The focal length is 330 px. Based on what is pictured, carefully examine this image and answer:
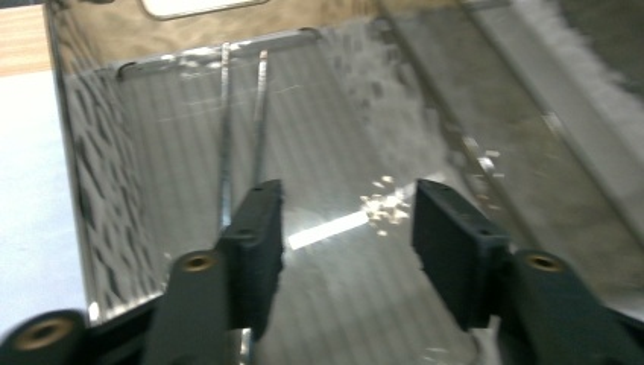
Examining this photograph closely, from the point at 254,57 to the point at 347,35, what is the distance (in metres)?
0.072

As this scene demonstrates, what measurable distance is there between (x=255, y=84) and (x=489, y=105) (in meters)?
0.151

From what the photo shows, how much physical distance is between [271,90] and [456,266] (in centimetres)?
18.9

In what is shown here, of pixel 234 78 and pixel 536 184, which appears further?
pixel 234 78

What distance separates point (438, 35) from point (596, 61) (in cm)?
15.3

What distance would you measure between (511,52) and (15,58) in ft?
1.288

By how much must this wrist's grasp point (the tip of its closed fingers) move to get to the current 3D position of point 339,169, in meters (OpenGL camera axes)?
(0.002, 0.016, -0.099)

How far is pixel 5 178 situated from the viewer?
0.182 meters

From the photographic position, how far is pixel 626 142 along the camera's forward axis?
256 mm

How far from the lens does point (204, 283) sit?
61mm

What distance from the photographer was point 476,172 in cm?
14.3

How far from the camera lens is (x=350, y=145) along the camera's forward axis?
221 millimetres

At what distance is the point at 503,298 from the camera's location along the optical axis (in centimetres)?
6.9

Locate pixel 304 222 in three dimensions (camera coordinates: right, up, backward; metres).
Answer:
(-0.010, -0.023, -0.194)

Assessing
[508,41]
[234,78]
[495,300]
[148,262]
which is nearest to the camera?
[495,300]

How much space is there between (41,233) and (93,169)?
0.080 m

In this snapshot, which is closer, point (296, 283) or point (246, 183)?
point (296, 283)

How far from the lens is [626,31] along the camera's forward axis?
238 mm

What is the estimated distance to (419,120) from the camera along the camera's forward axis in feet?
0.555

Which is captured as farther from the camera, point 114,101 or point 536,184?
point 114,101

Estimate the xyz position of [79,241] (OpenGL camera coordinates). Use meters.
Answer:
(-0.076, -0.018, -0.102)

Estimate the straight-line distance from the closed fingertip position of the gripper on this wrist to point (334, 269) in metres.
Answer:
0.083

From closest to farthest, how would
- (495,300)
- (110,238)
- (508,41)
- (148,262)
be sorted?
1. (495,300)
2. (110,238)
3. (148,262)
4. (508,41)

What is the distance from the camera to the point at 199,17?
0.220m

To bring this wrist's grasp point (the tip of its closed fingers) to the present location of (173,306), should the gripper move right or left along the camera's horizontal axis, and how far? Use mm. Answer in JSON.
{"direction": "left", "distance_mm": 35}

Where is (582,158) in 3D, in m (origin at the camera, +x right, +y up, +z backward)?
(0.195, 0.018, -0.245)

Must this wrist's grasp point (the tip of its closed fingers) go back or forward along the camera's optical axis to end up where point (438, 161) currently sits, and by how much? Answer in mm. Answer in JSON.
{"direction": "forward", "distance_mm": 51}
